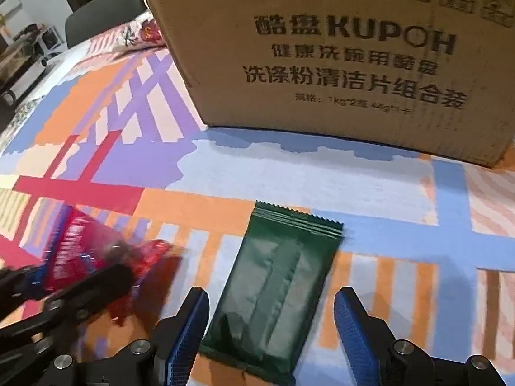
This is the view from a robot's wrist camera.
Out of the patterned tablecloth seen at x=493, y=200 and the cardboard box, which one is the farther away?
Answer:
the patterned tablecloth
Not the length, the width: how wide is the green packet seen at x=274, y=291? Round it.
Answer:
5 cm
Depth to the red packet seen at x=87, y=250, please. Round it.
Answer:
13 cm
What is the true 3D distance from the cardboard box seen at x=358, y=42 to the patterned tablecloth? Round it.
Answer:
14 cm
